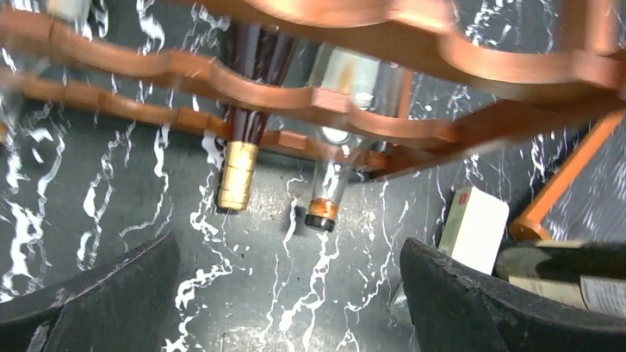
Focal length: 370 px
If the image is turned a quarter turn counterclockwise, does the gold foil cap at column 242, row 151 end up lower or higher than the wine bottle at column 602, row 277?
Lower
In a left-right mirrored copy of the photo, which side of the gold foil cap at column 242, row 151 is the wine bottle at column 602, row 277 on, right or left?
Left
Is it true that the part of the rack at column 561, row 88 is anywhere but the left half of the image?
Yes
